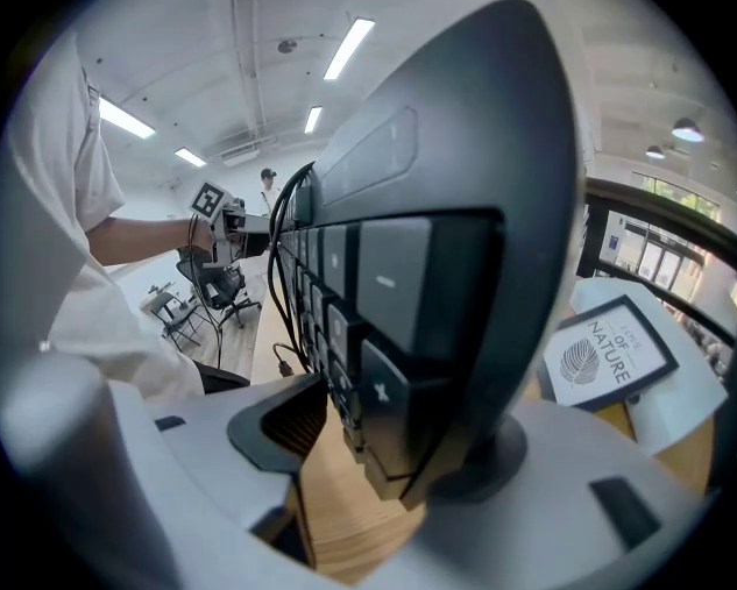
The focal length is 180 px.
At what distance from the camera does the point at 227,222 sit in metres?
0.258

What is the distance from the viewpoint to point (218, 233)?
0.825 ft

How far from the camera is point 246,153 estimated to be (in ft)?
10.317

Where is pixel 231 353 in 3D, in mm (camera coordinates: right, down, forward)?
(-1346, 576, 1433)

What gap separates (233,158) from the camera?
306.5 cm

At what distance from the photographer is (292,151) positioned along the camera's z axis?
11.902 feet

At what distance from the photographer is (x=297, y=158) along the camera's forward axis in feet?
12.277

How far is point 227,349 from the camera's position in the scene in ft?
4.823

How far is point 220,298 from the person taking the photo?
5.394 feet

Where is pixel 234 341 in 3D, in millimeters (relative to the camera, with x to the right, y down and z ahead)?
(-1417, 499, 1580)

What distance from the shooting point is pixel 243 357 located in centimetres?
139.0

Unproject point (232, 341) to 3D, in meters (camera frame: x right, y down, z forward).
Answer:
(-1.446, 0.501, 1.576)
